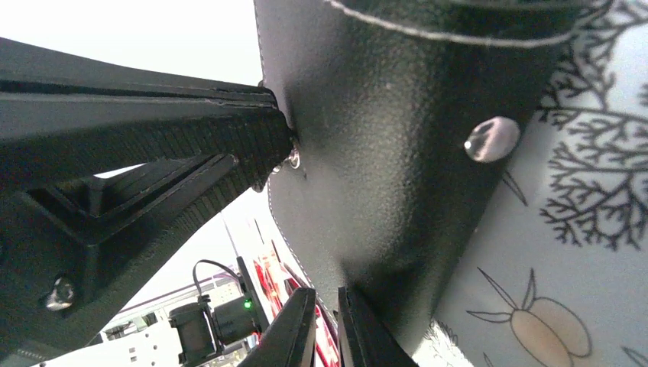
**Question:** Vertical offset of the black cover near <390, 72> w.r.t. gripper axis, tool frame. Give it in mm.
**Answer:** 66 millimetres up

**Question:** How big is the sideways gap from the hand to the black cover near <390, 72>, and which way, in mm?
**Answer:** 8 millimetres right

